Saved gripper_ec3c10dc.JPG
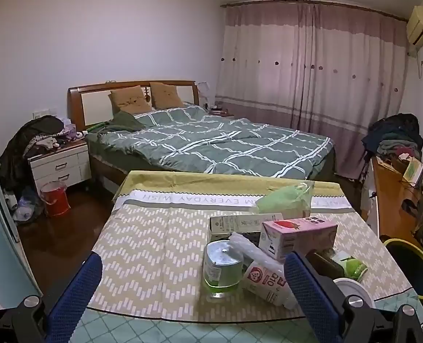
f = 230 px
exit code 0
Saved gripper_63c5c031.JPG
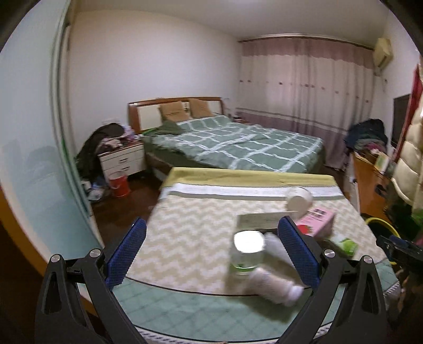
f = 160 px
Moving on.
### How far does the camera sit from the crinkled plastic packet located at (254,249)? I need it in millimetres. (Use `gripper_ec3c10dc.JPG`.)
Approx. 265 mm.

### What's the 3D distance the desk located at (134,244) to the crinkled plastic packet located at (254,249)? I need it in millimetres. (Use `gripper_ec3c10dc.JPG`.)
Approx. 220 mm.

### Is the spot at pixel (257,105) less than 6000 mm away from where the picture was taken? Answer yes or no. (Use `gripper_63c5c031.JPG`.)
Yes.

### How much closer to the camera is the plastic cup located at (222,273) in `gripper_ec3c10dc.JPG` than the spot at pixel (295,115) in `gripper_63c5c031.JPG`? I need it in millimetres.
2486 mm.

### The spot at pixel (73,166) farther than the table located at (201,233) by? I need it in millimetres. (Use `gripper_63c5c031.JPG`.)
Approx. 759 mm.

